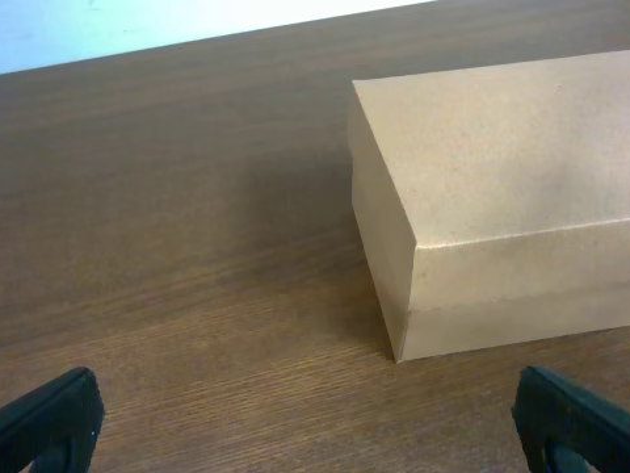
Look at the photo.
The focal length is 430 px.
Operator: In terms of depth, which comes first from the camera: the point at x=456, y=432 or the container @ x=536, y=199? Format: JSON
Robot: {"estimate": "container @ x=536, y=199"}
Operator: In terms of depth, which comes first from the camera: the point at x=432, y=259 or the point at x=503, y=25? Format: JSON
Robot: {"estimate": "point at x=432, y=259"}
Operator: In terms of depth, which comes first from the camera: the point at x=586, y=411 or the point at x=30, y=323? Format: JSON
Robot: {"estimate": "point at x=586, y=411"}
